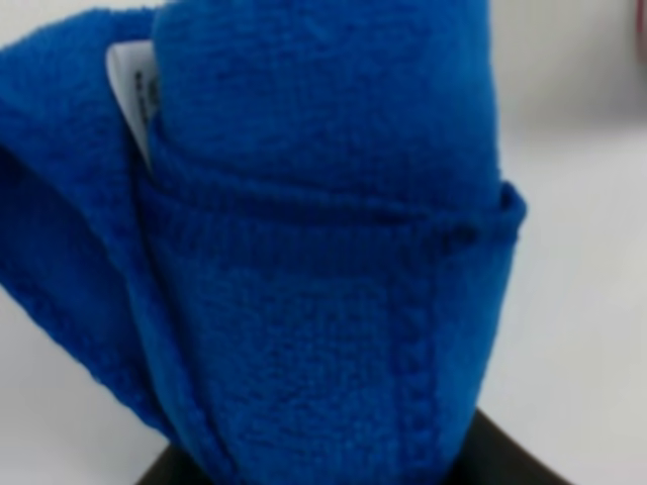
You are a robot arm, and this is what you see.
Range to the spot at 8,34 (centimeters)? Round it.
The depth is 27 cm.
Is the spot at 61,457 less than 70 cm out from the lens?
Yes.
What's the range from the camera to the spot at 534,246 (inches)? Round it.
Close to 10 in.
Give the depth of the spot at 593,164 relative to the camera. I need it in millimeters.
It's roughly 249 mm from the lens.
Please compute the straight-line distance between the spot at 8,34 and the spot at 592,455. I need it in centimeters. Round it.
The distance is about 31 cm.
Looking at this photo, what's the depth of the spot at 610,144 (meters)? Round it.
Close to 0.25 m.
